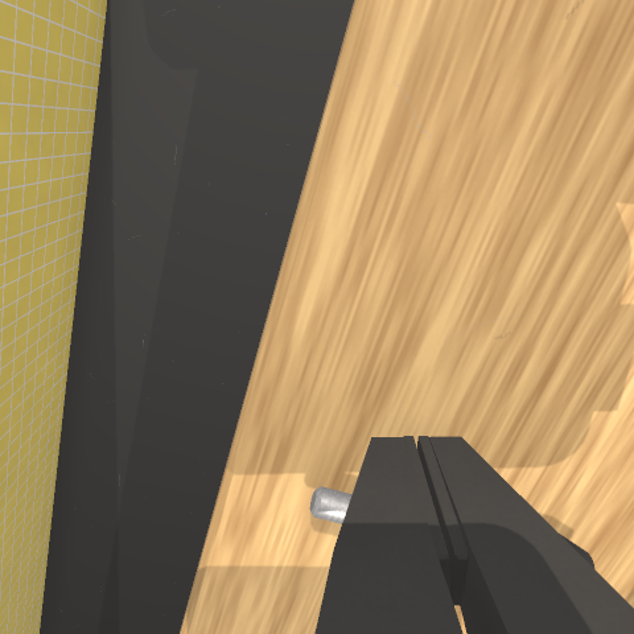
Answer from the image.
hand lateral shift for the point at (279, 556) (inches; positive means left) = +1
